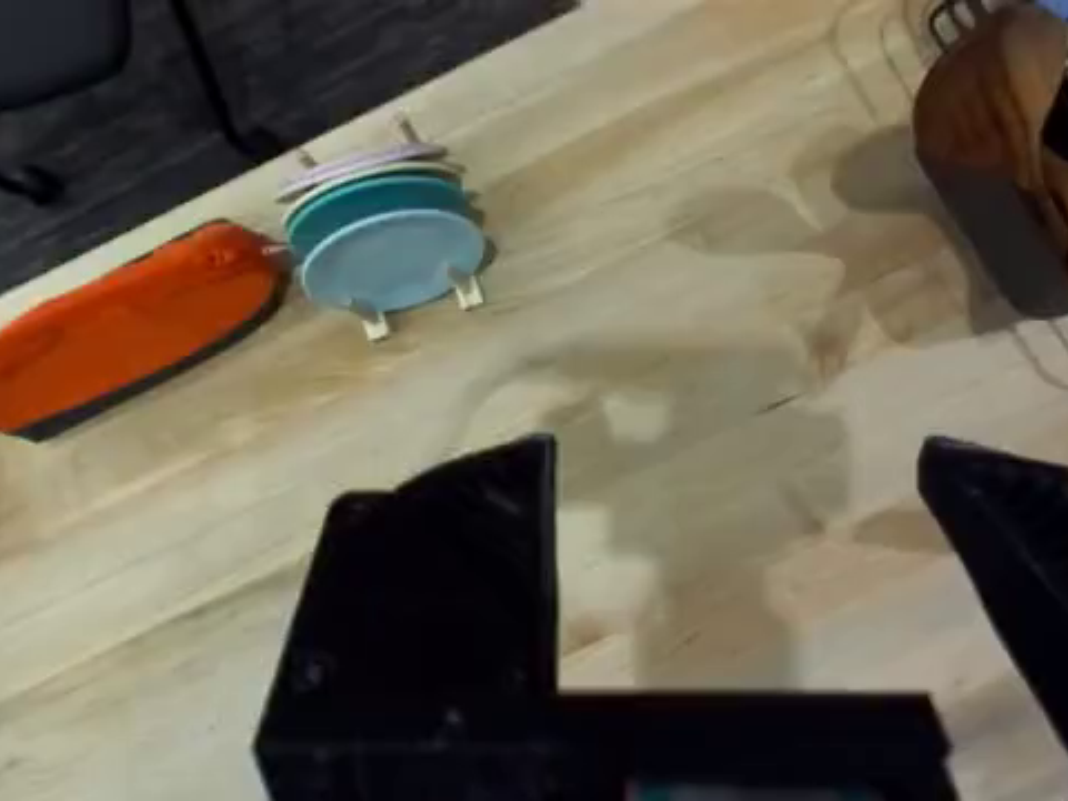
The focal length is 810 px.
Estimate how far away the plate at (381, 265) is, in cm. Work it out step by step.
Actual size ≈ 11.4 cm
Opposite edges: (302, 284), (484, 239)
Size in the image = √((484 − 302)² + (284 − 239)²) = 187 px
Depth = focal length × actual size / size in the image = 810 × 11.4 / 187 = 49.4 cm
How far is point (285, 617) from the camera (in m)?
0.560
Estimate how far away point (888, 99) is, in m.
0.560
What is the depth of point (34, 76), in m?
1.107
